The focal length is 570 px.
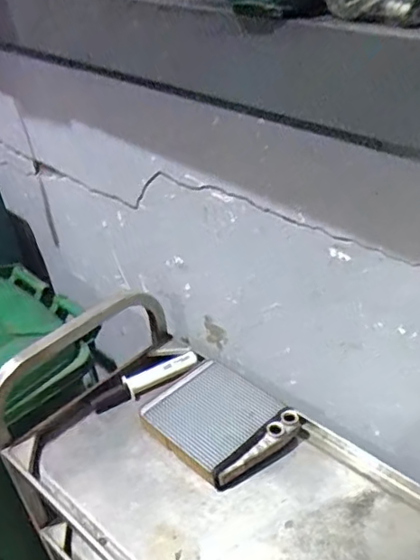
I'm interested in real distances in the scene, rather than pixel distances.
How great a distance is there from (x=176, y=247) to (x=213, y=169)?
22.5 centimetres

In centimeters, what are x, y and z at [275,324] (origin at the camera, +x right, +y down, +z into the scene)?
(11.3, 8.1, 99.6)

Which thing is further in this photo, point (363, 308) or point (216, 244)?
point (216, 244)

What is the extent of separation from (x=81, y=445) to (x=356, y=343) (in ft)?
1.67

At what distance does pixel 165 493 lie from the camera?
2.945 feet

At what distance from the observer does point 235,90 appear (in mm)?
812

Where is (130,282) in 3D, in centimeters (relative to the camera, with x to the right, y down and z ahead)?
(-18.1, 0.8, 129.9)

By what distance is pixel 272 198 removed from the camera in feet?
2.86

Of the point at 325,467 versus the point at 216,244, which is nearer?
the point at 325,467

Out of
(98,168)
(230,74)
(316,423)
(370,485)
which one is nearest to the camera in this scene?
(230,74)

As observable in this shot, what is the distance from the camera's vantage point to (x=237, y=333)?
42.81 inches

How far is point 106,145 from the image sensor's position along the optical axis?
117.8 centimetres

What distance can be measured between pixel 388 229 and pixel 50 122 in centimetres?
82.3

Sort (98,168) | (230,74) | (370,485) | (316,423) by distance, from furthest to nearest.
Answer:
1. (98,168)
2. (316,423)
3. (370,485)
4. (230,74)

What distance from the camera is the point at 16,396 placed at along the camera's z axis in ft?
3.36

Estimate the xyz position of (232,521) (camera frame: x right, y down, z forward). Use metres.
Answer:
(0.036, 0.376, 0.848)

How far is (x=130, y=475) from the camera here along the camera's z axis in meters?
0.93

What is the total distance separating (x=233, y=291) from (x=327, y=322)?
204 mm

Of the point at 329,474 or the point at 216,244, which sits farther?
the point at 216,244

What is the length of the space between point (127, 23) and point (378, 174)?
0.47 meters

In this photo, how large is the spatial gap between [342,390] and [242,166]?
0.40 m

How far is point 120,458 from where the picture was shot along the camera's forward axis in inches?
38.42

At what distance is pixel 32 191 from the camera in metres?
1.45
